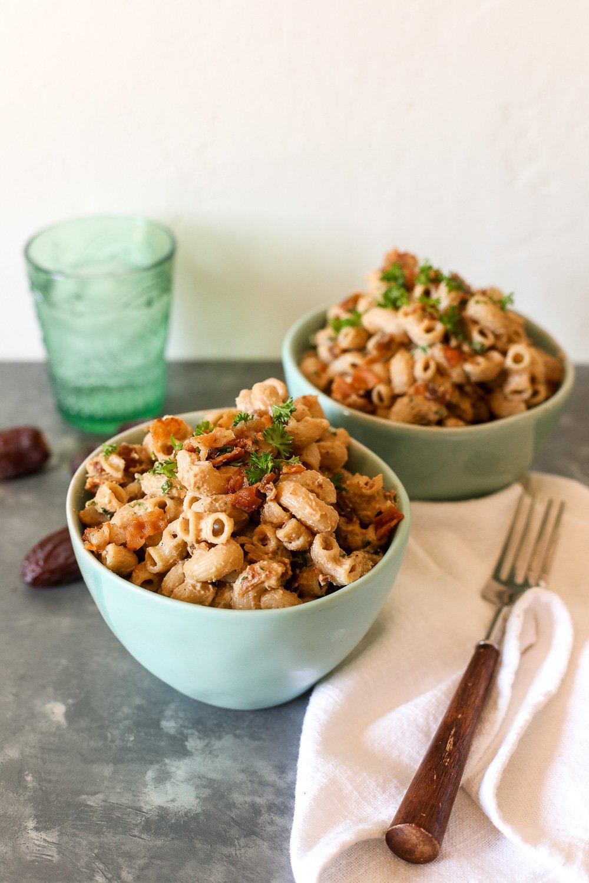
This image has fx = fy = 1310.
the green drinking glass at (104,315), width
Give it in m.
Close to 0.074m.
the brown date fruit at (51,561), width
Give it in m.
Close to 0.024m.
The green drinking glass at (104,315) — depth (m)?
The camera is 0.736m from the green drinking glass at (104,315).
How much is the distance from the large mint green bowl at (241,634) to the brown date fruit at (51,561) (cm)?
About 16.0cm, straight-line.
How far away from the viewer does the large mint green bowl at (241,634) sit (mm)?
498mm, roughly.
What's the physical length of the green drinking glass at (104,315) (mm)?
It comes to about 125mm.
